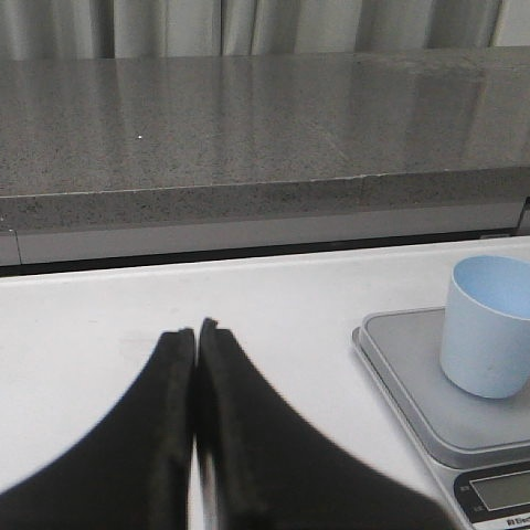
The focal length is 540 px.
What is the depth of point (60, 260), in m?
0.587
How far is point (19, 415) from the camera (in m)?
0.423
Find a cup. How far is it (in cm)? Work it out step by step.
Location: (495, 330)
Opposite edges: (489, 396), (502, 257)
Span in the image = √((502 - 489)² + (396 - 257)²) = 140 px
Actual span ≈ 10.0 cm
Distance from the camera = focal length × actual span / span in the image = 540 × 10.0 / 140 = 38.6 cm
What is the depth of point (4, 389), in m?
0.446
